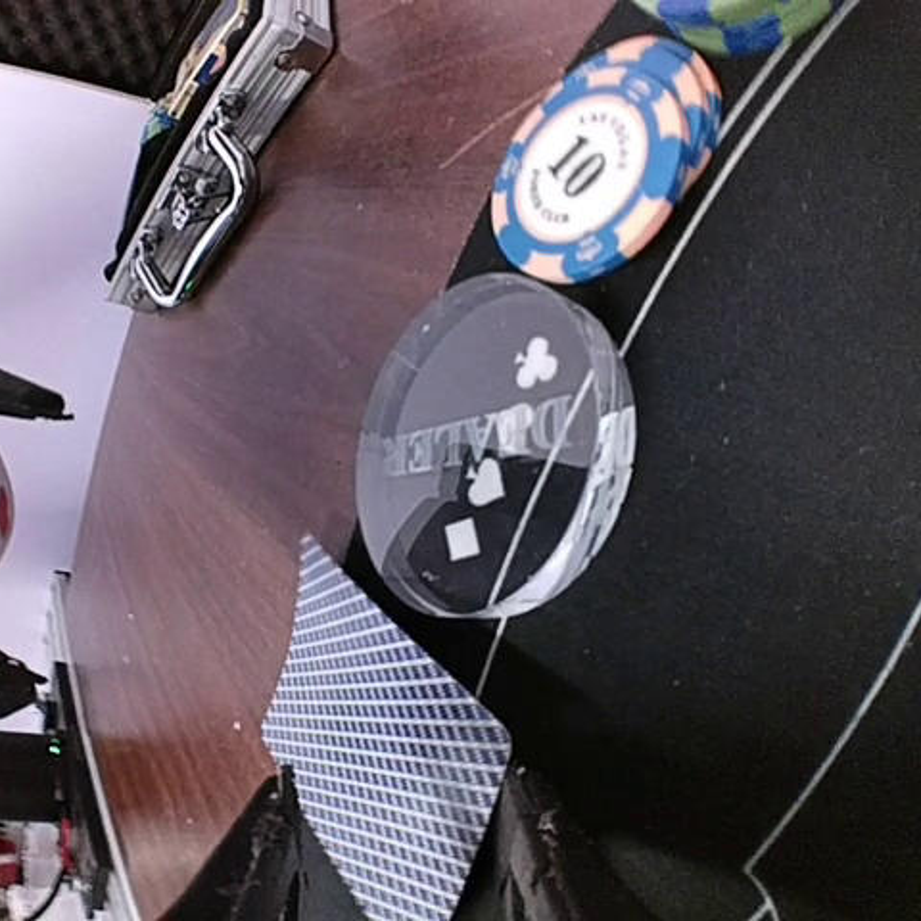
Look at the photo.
- the blue diamond-backed card forward separation from fingertips along the gripper's pointing direction: 2.1 cm
